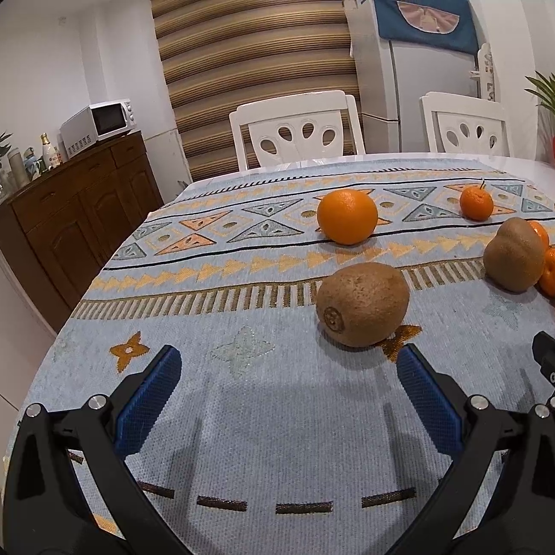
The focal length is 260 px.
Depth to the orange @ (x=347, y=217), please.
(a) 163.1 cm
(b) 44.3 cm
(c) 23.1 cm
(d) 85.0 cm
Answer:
c
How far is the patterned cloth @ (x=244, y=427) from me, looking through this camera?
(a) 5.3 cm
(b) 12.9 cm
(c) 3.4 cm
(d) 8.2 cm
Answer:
b
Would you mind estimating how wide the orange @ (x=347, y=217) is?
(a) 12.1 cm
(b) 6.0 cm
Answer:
b
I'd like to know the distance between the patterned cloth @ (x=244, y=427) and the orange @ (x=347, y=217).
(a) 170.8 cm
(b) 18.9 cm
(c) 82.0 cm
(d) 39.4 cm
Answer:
b
